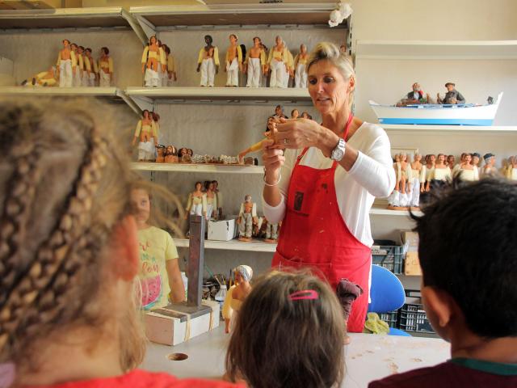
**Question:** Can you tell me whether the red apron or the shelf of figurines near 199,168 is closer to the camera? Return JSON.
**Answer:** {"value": "red apron"}

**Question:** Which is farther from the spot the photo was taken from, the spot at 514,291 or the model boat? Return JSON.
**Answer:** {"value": "model boat"}

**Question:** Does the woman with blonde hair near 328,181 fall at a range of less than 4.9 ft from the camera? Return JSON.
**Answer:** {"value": false}

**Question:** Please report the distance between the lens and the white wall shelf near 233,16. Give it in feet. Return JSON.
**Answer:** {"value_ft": 11.2}

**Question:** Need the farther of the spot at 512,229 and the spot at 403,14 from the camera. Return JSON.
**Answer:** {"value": "spot at 403,14"}

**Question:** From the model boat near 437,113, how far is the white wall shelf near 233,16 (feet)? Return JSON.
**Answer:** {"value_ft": 3.5}

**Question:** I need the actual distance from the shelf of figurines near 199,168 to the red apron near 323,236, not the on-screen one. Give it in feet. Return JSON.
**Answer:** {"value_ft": 4.3}

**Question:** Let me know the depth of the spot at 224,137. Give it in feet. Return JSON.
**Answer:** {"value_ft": 11.9}

